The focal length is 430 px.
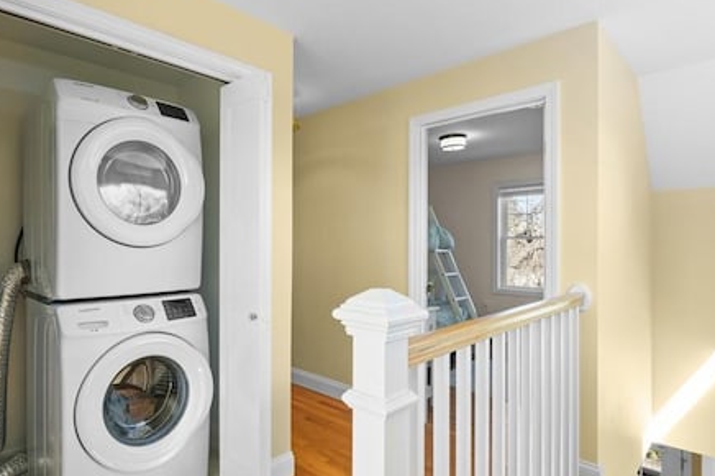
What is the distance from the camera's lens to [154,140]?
182 centimetres

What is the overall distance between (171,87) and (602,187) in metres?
2.51

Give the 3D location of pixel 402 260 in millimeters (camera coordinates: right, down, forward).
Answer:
(287, 156, 3039)

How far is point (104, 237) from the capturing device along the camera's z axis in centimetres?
169

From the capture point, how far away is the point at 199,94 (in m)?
2.51

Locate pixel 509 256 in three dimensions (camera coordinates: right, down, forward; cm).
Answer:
(174, 23, 541)

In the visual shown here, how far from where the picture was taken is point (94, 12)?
1.45 meters

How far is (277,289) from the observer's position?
6.97ft

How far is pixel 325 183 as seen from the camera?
3.57 meters

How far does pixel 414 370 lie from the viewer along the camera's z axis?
1054mm

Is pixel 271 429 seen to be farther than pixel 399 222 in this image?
No

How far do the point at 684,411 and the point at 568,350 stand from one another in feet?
5.87

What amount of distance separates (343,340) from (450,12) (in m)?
2.22

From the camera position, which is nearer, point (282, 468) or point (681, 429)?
point (282, 468)

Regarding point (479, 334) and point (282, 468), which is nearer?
point (479, 334)

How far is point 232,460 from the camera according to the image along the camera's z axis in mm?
1939

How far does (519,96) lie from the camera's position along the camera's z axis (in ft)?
8.35

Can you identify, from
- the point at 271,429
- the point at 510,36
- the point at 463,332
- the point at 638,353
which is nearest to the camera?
the point at 463,332

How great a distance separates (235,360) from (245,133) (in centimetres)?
105

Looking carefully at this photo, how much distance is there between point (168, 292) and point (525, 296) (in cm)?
430

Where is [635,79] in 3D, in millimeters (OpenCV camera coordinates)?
(1706, -984, 2992)

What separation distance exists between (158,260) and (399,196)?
5.68ft

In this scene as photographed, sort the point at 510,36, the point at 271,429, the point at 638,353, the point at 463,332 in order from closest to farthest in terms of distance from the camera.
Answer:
the point at 463,332
the point at 271,429
the point at 510,36
the point at 638,353
